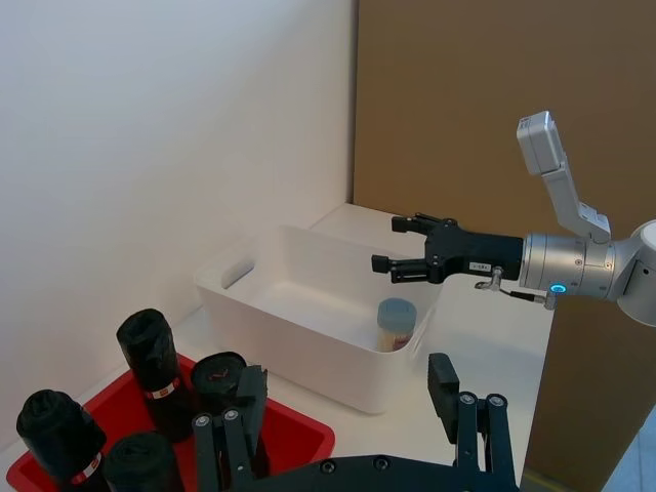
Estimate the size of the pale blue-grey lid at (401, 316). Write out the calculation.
Real span ≈ 4.5 cm
Endpoints: (378, 313), (415, 318)
Span in pixels = sqrt((415 - 378)^2 + (318 - 313)^2) = 37 px
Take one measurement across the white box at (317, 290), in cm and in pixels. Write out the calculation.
Real span ≈ 21.6 cm
Endpoints: (282, 376), (338, 239)
Span in pixels = sqrt((338 - 282)^2 + (376 - 239)^2) = 148 px
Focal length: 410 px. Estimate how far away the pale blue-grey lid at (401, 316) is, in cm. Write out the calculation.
Depth = focal length * real span / span in pixels = 410 * 4.5 / 37 = 49.9 cm
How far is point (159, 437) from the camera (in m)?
0.273
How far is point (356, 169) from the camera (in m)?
0.938
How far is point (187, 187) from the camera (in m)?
0.567
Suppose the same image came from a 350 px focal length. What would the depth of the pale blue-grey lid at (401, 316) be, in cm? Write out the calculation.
Depth = focal length * real span / span in pixels = 350 * 4.5 / 37 = 42.6 cm
